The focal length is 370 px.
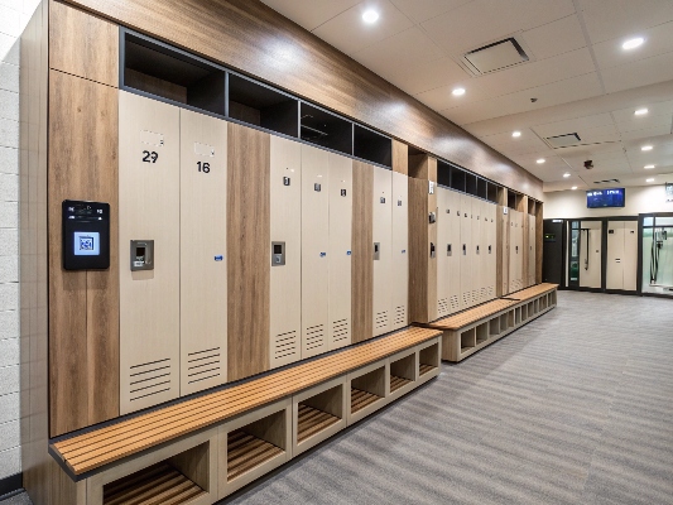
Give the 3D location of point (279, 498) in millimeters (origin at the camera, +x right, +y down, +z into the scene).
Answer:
(-317, 1375, 2090)

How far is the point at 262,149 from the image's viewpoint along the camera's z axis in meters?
2.68

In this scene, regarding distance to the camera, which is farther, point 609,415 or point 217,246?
point 609,415

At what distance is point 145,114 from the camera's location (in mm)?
2101

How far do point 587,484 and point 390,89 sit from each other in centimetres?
387

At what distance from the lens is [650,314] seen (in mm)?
7811

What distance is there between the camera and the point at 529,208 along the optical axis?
9.40m

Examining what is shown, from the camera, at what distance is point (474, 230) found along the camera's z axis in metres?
5.99

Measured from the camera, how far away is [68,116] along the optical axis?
1.85m

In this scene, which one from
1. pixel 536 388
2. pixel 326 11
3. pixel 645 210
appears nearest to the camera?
pixel 326 11

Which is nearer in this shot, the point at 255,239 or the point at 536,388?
the point at 255,239

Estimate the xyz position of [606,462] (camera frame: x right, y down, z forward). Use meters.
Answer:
(1.79, 1.39, 2.42)

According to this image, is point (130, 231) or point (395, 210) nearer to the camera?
point (130, 231)

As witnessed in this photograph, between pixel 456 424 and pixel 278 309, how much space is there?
1.69 m

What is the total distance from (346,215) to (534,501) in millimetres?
2453

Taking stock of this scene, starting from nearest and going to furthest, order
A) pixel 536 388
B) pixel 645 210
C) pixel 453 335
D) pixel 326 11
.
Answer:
pixel 326 11 → pixel 536 388 → pixel 453 335 → pixel 645 210

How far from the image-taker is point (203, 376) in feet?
7.71

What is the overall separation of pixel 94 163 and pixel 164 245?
1.77ft

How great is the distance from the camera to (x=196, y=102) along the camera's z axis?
2.73 m

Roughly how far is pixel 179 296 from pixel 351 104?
2.38 meters

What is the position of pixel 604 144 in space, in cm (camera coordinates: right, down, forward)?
(483, -195, 660)

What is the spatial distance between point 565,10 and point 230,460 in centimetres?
405

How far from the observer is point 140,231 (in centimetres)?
207
